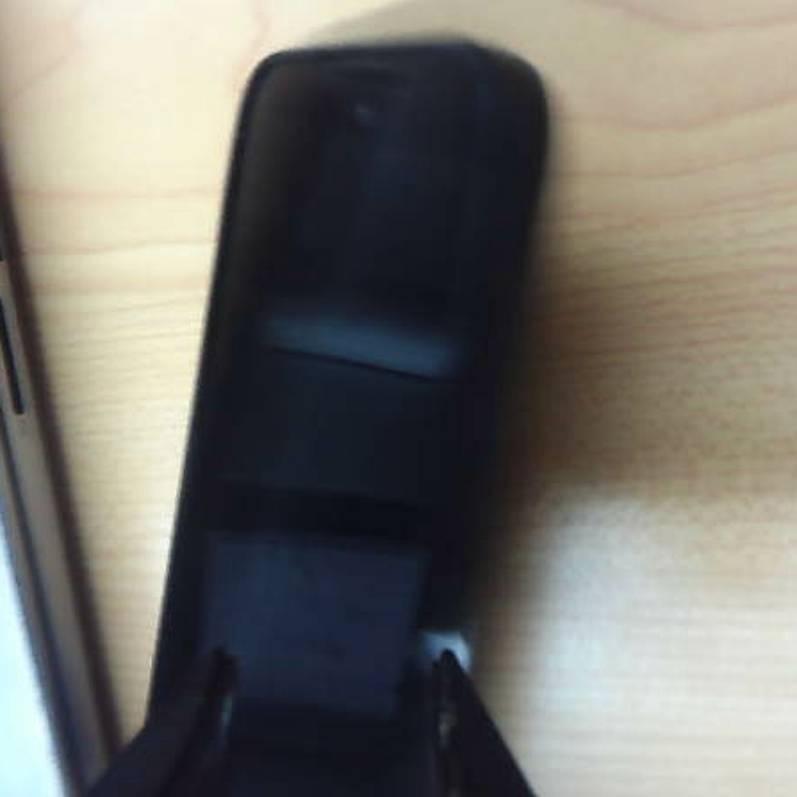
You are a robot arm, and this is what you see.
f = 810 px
- Give the along-axis distance from the fingertip plane to the phone seen at [369, 300]. Use a full sentence.
- In the gripper's forward direction, the gap from the tips to the phone seen at [369, 300] measures 56 mm.
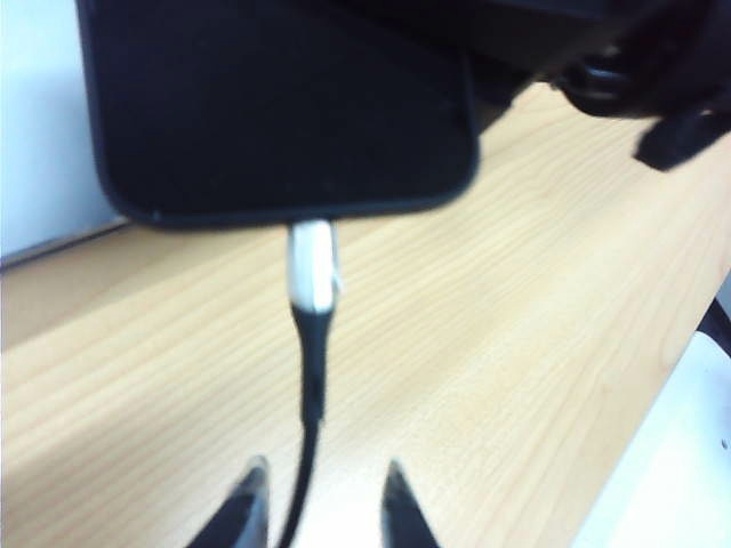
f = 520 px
- Give the along-axis distance from the fingertip plane to the phone seen at [280, 103]. Use a full sentence.
- In the gripper's forward direction, the gap from the tips to the phone seen at [280, 103] measures 49 mm.
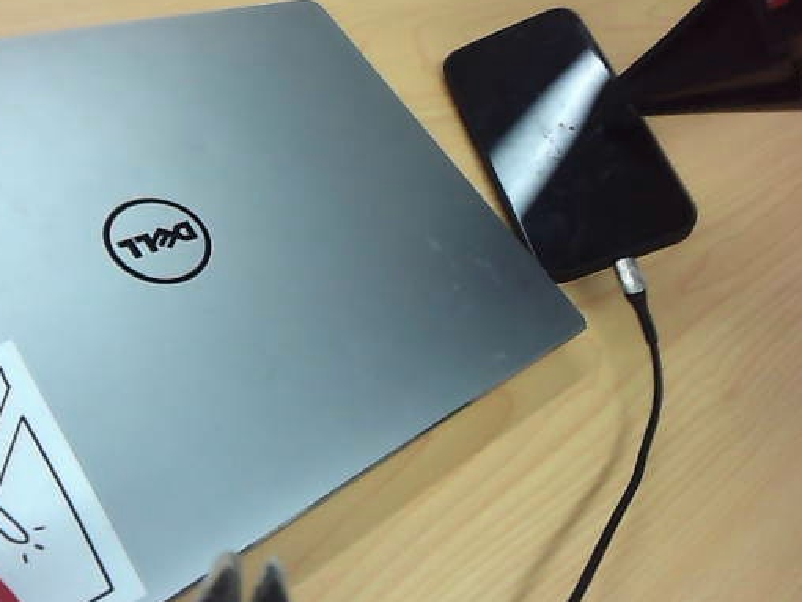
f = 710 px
- Give the along-axis distance from the fingertip plane to the black phone seen at [571, 139]. Use a full sentence.
- In the gripper's forward direction, the gap from the tips to the black phone seen at [571, 139] measures 313 mm.
